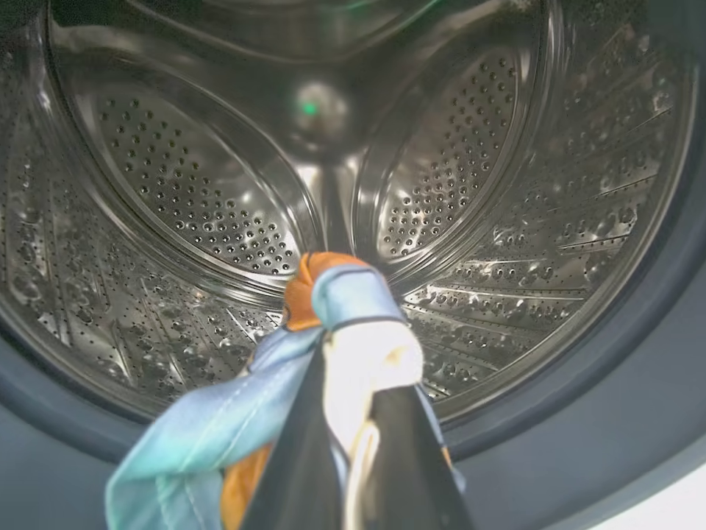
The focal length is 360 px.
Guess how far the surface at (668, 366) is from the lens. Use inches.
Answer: About 5.6 in.
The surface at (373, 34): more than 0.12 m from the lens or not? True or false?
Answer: true
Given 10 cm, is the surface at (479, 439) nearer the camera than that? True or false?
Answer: false
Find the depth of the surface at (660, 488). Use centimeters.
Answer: I'd estimate 13.8 cm.
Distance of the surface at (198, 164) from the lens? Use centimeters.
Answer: Somewhere near 33.0 cm.
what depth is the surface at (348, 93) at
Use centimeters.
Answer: Estimated at 31.0 cm.
